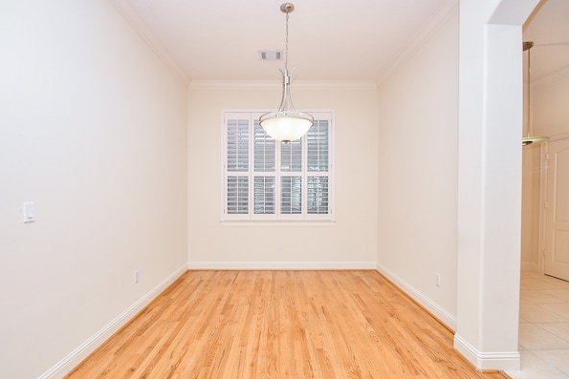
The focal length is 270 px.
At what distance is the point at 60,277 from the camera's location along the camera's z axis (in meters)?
1.82

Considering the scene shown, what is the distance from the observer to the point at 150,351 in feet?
7.00

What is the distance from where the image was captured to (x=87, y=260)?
2.07 meters

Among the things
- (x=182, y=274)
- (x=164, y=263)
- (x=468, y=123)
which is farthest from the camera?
(x=182, y=274)

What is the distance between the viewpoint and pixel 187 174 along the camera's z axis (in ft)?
14.4

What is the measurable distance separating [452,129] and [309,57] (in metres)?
1.95

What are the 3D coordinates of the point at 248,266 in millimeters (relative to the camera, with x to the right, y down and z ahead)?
(-585, 1246, 4390)

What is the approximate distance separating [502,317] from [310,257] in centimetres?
275

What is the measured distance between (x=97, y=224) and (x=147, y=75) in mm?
1786

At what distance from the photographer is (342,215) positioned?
4429 millimetres

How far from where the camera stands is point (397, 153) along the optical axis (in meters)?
3.71

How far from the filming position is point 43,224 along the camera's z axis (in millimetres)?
1700

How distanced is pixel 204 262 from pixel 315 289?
1.90 metres

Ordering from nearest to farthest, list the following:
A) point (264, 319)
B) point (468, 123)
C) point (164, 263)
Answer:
point (468, 123), point (264, 319), point (164, 263)

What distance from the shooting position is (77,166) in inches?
78.1

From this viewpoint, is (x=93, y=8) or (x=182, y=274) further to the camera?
(x=182, y=274)

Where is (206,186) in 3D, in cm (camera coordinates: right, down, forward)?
(-126, -5, 439)

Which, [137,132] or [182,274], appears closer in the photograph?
[137,132]

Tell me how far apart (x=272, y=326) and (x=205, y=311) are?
79cm

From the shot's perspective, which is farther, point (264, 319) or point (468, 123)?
point (264, 319)

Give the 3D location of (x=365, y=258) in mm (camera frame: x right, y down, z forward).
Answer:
(1320, 1117, 4432)

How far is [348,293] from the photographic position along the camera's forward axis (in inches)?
134

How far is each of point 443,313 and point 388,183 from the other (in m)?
1.87
